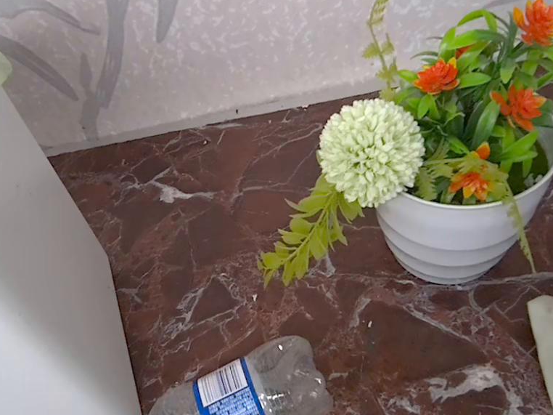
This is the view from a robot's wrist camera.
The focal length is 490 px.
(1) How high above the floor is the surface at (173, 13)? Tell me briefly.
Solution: It's 4.5 in up.
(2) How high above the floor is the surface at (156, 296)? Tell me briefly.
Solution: Its height is 0.0 in.
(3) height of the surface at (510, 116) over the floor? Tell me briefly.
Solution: Its height is 5.7 in.
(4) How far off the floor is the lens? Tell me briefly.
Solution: It's 14.5 in up.
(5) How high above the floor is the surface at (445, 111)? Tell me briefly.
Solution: It's 5.8 in up.
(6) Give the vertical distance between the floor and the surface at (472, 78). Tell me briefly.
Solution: It's 6.4 in up.
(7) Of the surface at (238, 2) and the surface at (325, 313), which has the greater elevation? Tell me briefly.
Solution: It's the surface at (238, 2).
